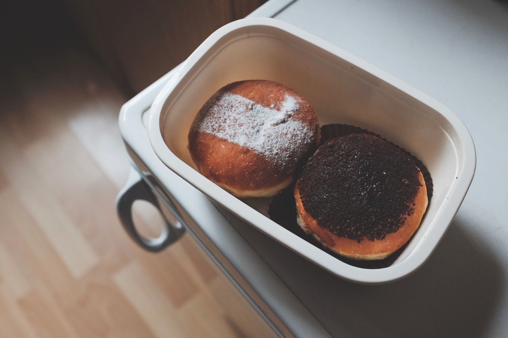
depth from camera for the paper cupcake liner
About 16.0 inches.
depth from camera for the chocolate topped doughnut located at (360,197)
About 14.5 inches.
depth from camera for the powdered sugar doughnut located at (253,137)
About 15.3 inches.
depth from camera for the surface at (343,154)
About 15.1 inches.
depth from camera for the surface at (212,237)
About 15.9 inches.
depth from camera for the surface at (185,77)
About 14.9 inches.
How far is the surface at (287,53) from me, looking through this camera?
About 16.0 inches.
